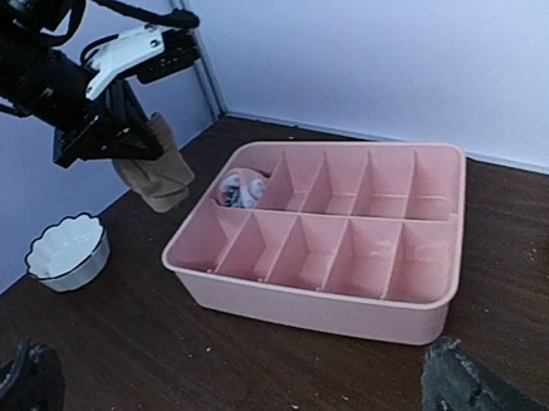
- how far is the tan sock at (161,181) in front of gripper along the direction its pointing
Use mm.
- Roughly 301 millimeters.
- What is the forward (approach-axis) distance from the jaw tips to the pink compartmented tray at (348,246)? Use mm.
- 297 millimeters forward.
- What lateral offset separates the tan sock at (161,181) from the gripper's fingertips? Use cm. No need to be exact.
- From here, 7 centimeters to the left.
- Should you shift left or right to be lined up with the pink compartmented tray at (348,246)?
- Right, that's it.
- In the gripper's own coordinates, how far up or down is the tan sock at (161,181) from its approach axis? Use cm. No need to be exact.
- The gripper's vertical error to the tan sock at (161,181), expressed in its own frame, is 11 centimeters down.
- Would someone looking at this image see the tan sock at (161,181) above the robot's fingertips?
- Yes.
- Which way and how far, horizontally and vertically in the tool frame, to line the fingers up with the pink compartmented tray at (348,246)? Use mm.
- Move the gripper 121 millimeters to the right and 191 millimeters down.
